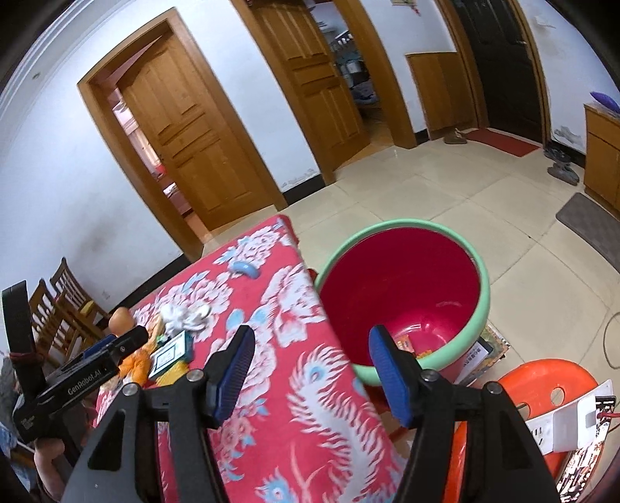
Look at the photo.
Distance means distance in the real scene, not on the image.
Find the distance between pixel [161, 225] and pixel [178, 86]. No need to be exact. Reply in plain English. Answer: distance from pixel [161, 225] to pixel [178, 86] is roughly 1.2 m
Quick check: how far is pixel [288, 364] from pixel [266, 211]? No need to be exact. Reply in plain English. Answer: The distance of pixel [288, 364] from pixel [266, 211] is about 1.9 m.
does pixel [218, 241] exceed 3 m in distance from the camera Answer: nope
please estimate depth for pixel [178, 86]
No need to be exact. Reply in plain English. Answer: Looking through the camera, pixel [178, 86] is about 1.3 m away.
